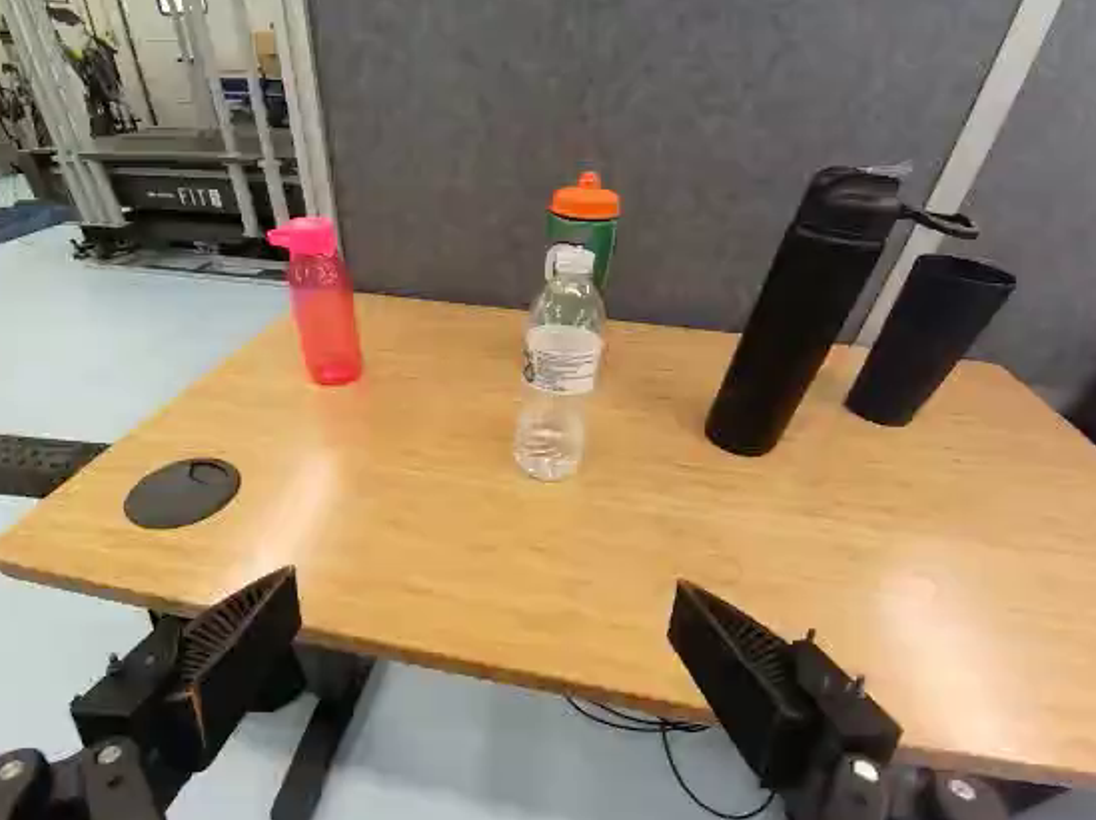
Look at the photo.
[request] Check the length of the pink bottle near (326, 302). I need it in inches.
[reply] around 7.1 in
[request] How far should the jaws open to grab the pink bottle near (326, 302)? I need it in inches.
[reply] around 2.7 in
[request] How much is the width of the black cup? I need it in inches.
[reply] around 3.3 in
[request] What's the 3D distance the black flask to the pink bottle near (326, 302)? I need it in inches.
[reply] around 18.2 in
